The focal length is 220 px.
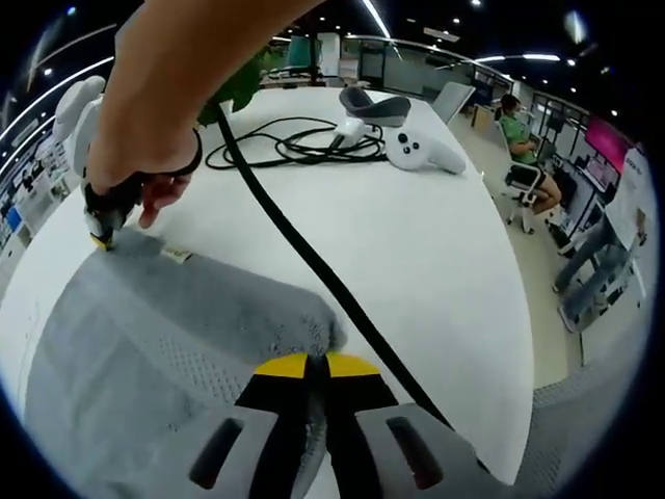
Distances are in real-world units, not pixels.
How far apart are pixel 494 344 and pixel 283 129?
1.626 feet

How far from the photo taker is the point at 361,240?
0.19 meters

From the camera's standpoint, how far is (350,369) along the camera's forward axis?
0.09 meters

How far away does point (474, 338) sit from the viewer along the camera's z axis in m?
0.13

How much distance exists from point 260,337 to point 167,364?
7.7cm

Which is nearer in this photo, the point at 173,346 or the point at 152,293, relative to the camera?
the point at 173,346

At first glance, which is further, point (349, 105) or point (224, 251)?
point (349, 105)

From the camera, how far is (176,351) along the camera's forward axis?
0.12m

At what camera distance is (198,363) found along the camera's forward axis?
0.12m

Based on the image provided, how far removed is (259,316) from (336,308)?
2.09 inches

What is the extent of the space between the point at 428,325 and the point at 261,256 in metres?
0.14

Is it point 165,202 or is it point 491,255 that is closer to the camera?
point 165,202

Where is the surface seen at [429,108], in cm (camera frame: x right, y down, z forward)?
(49.2, -69.2, 79.9)

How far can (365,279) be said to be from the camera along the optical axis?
16.5 centimetres

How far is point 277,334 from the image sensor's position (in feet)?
0.43

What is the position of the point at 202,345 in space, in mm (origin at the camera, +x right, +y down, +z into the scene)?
(-84, 62, 123)

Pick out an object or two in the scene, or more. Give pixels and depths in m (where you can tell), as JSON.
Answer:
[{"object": "white controller", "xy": [421, 151], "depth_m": 0.270}, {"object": "grey towel", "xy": [156, 343], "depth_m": 0.120}, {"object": "white table", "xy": [416, 260], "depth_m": 0.178}, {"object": "black cable", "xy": [312, 260]}]

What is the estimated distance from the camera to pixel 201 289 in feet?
0.50
